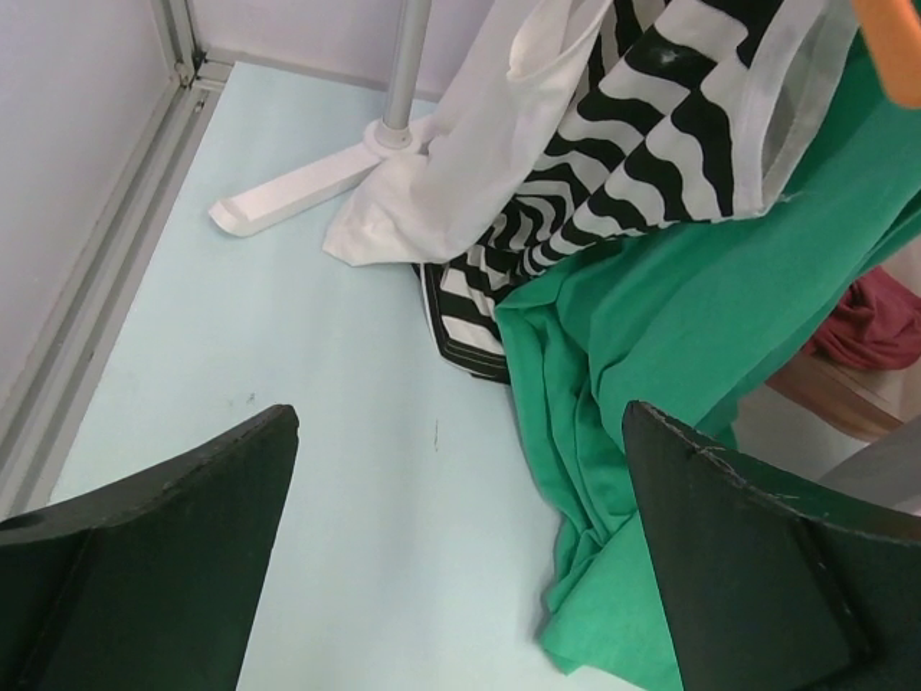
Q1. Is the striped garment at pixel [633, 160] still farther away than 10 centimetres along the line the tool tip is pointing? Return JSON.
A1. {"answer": true}

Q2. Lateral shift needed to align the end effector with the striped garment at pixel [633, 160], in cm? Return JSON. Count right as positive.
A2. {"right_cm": 8.7}

